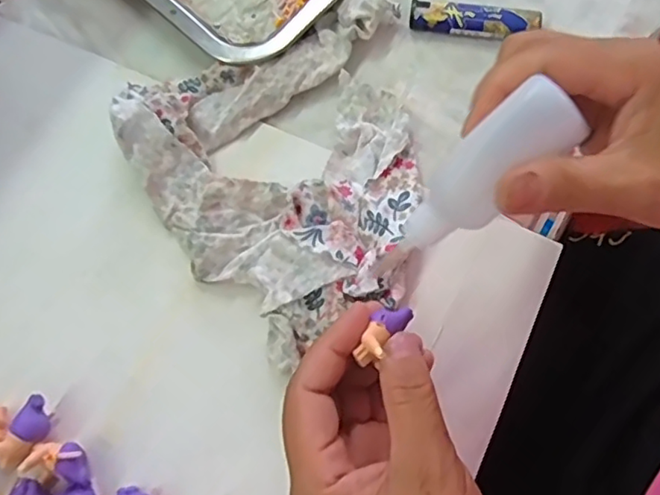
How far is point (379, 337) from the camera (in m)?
0.260
